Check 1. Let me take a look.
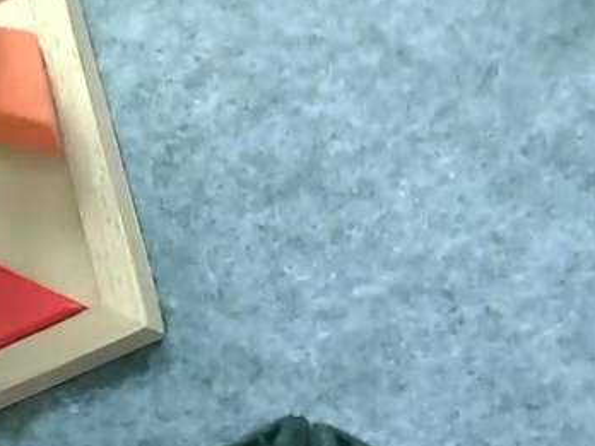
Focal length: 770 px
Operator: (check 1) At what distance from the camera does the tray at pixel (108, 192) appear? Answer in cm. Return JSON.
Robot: {"answer_cm": 17.9}
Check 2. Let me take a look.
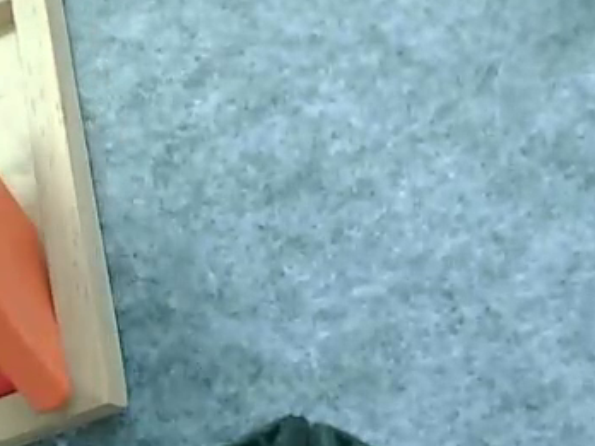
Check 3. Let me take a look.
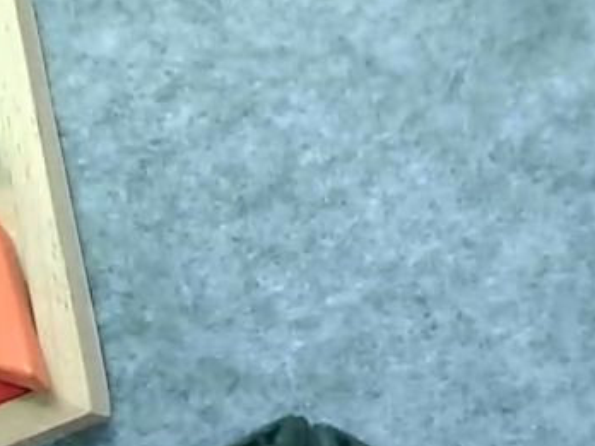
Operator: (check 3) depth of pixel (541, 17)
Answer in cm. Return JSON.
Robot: {"answer_cm": 16.7}
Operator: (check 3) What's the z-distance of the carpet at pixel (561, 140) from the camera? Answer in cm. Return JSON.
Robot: {"answer_cm": 15.6}
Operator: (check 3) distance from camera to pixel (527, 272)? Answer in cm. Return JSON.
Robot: {"answer_cm": 14.9}
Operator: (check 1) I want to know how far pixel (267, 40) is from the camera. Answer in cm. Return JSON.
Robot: {"answer_cm": 18.9}
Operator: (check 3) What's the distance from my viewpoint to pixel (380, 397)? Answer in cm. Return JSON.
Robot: {"answer_cm": 14.9}
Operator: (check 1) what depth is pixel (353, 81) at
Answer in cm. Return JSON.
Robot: {"answer_cm": 17.7}
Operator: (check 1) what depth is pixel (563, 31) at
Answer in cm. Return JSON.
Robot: {"answer_cm": 16.4}
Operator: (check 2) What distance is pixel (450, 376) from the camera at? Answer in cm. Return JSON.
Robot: {"answer_cm": 14.6}
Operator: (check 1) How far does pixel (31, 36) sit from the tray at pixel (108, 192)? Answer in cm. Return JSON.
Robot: {"answer_cm": 4.4}
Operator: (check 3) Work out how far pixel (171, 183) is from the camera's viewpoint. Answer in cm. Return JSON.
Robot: {"answer_cm": 18.3}
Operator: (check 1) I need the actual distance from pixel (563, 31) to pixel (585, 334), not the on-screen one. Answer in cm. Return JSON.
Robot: {"answer_cm": 6.6}
